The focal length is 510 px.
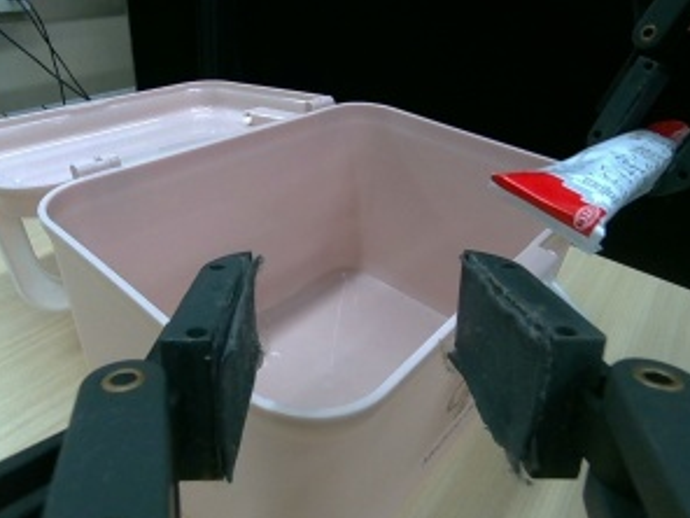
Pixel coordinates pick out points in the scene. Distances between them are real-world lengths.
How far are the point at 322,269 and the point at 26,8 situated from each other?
1410 mm

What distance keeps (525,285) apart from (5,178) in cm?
30.8

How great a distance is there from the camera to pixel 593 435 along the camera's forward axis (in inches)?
2.64

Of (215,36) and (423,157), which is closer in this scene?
(423,157)

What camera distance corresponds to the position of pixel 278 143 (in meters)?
0.29

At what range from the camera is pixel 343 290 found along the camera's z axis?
0.37m

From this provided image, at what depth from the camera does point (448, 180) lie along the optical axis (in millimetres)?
314

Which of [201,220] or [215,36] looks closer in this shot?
[201,220]

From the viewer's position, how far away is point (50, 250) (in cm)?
36.9

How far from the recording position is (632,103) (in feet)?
0.61

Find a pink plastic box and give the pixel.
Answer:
(173, 290)

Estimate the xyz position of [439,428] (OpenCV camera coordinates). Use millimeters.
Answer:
(38, 69, 209)

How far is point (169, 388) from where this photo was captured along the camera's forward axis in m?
0.07

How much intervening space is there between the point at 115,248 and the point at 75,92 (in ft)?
4.91

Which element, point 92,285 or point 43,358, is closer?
point 92,285

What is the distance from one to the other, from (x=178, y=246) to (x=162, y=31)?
1.25m

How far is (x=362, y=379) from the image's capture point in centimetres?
30.2

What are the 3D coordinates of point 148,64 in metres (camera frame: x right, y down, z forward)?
(-0.529, -0.522, 1.321)
